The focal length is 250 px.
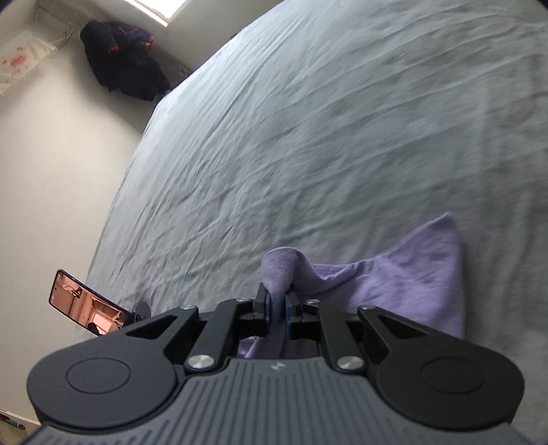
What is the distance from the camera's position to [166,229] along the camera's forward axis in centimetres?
45.2

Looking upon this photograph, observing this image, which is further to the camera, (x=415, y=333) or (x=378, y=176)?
(x=378, y=176)

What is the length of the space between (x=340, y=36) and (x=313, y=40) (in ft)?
0.26

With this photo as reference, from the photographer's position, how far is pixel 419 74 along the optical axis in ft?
0.67

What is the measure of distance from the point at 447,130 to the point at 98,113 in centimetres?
247.6

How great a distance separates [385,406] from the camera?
1.62 inches

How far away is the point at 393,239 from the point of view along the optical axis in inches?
6.56

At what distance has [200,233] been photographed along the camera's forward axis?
0.35 m

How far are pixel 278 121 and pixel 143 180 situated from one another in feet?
2.11

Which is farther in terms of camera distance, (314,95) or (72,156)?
(72,156)

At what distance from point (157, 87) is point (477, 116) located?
2.45 metres

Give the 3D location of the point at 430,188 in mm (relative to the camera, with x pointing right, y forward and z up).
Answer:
(113, 160, 29)

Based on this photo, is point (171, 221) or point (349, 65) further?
point (171, 221)

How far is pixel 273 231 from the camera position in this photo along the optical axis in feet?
0.83

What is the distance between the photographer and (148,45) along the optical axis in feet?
5.46

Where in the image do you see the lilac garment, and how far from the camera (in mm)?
(410, 274), 127 mm

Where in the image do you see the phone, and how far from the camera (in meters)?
(89, 304), 0.315 meters

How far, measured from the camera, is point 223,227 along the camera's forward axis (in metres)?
0.32

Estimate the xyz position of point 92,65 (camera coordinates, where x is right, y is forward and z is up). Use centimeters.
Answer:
(-173.9, 157.2, 154.9)
